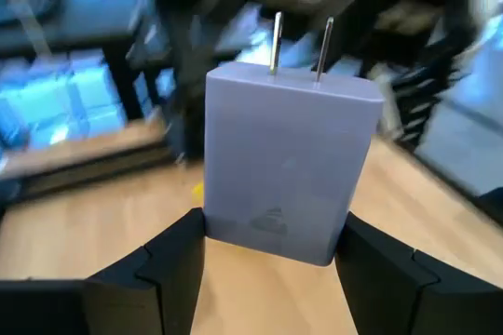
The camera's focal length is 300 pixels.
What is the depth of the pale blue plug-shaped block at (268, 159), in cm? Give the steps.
Real size ≈ 4.3 cm
Opposite edges: (205, 149), (359, 175)
Size in pixels = √((359 - 205)² + (175 - 149)²) = 156 px
Distance = focal length × real size / size in pixels = 300 × 4.3 / 156 = 8.3 cm
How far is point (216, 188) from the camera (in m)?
0.092
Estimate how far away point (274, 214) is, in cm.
9.1
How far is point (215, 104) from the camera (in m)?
0.080
